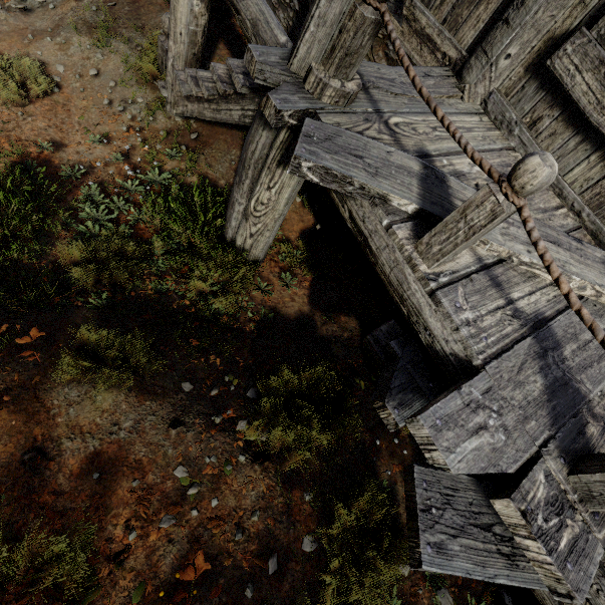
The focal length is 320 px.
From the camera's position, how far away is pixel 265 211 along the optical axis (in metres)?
3.45

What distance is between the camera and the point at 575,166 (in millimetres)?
3099

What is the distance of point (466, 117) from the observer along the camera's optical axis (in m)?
3.27

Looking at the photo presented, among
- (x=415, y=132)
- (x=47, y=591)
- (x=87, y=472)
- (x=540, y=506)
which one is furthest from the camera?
(x=415, y=132)

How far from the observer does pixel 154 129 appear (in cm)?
467

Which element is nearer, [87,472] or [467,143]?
[467,143]

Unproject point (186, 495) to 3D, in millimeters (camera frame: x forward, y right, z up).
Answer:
(2430, -875, -1441)

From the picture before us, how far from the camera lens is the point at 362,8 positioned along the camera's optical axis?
2048 millimetres

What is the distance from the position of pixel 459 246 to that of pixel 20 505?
10.4ft

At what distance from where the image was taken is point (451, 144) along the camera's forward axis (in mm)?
2902

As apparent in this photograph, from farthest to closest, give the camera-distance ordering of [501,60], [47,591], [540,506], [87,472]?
[501,60]
[87,472]
[47,591]
[540,506]

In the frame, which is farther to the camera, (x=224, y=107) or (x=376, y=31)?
(x=224, y=107)

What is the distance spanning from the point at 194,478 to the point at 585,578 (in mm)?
2386

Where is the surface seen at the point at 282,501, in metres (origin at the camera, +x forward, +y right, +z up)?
(2.65, -0.17, -1.62)

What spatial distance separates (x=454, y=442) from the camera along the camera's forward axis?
1649 mm

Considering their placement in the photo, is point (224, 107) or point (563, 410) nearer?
point (563, 410)

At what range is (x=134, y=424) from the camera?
8.36ft

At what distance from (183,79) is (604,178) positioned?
15.5 ft

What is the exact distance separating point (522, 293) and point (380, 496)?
6.52 feet

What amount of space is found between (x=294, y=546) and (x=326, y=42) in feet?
12.2

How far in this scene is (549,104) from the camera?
123 inches

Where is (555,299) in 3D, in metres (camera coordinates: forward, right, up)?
(2.44, 1.91, 0.03)

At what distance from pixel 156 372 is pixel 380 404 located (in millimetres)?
1962
